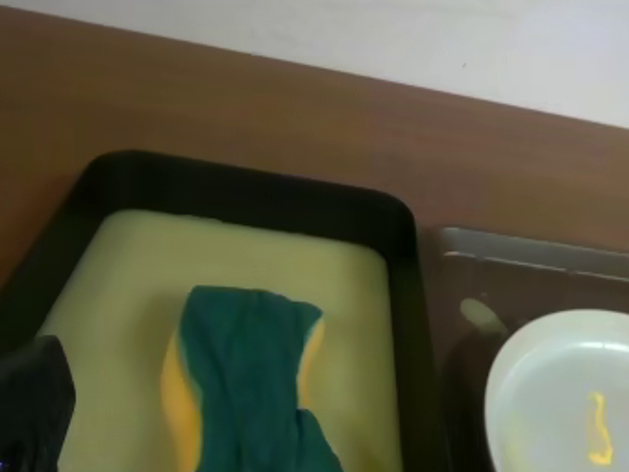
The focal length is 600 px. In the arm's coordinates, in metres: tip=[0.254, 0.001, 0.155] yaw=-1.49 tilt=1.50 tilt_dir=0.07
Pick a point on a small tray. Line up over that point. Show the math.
Small tray: pixel (494, 274)
Going straight down, the gripper lands: below the picture
Gap right in the picture ~ 0.120 m
Gap up in the picture ~ 0.236 m
Picture right, in the arm's axes = (cos(yaw), sin(yaw)) = (cos(-1.49), sin(-1.49)) = (0.081, -0.997)
Picture up, in the arm's axes = (-sin(yaw), cos(yaw)) = (0.997, 0.081)
Move = gap right * picture right + gap up * picture up = 0.120 * (0.081, -0.997) + 0.236 * (0.997, 0.081) = (0.245, -0.101) m
Target = tip + move = (0.254, 0.001) + (0.245, -0.101) = (0.499, -0.100) m
Length of the move = sqrt(0.245**2 + (-0.101)**2) = 0.265 m
Lined up before moving (within 0.02 m)? 0.265 >= 0.02, so no
